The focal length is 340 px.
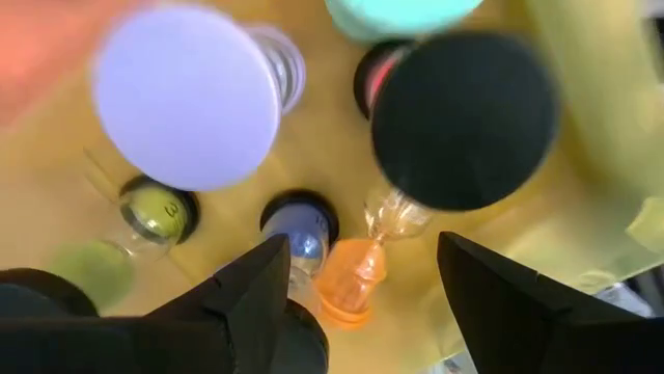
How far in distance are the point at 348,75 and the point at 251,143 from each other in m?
0.10

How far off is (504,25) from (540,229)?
107 mm

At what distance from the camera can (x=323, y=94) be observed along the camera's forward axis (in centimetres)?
17.4

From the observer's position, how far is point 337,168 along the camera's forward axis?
19.0cm

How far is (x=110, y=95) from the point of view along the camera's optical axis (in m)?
0.07

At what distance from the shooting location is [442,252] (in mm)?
102

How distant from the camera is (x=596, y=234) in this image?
0.509 ft

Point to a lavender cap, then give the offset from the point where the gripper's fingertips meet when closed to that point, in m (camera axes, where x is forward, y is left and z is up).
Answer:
(187,99), offset (-0.034, 0.045, 0.038)

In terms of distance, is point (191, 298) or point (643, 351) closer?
point (643, 351)

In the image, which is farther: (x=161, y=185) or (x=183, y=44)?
(x=161, y=185)

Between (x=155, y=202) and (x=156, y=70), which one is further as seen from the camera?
(x=155, y=202)

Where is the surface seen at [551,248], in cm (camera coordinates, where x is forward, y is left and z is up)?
(16.7, -10.7, -3.1)

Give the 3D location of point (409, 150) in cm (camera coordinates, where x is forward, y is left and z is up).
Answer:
(8.2, -1.8, 0.9)

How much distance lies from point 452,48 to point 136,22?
6.8 cm

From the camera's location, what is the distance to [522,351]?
66 millimetres

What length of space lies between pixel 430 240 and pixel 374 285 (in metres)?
0.04

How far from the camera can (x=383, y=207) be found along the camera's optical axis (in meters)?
0.20

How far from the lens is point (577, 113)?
0.15m

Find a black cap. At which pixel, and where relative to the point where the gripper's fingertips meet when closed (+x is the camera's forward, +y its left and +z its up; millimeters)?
(464,118), offset (-30, -19, 35)
